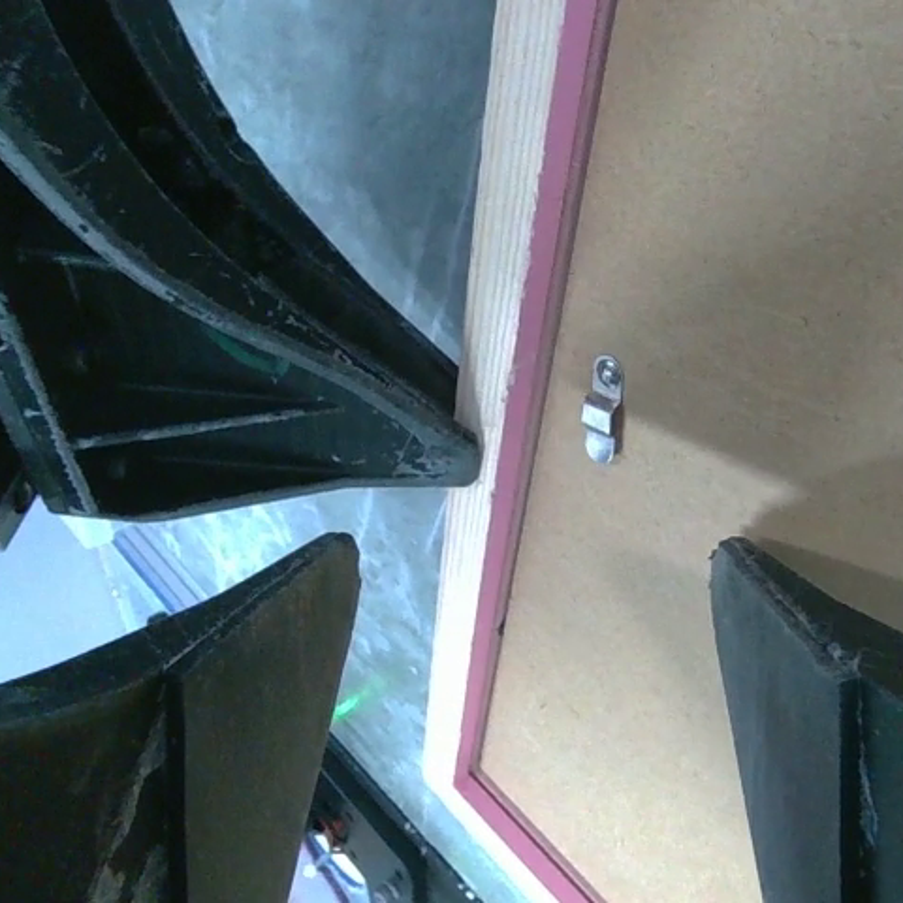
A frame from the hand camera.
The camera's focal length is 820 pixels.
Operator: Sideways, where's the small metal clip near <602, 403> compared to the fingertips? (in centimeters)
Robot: right: 1.3 cm
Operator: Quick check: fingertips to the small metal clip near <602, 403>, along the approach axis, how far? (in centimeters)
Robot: about 3.1 cm
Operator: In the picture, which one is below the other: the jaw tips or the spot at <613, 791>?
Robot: the spot at <613, 791>
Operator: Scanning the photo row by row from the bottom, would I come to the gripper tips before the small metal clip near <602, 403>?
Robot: yes
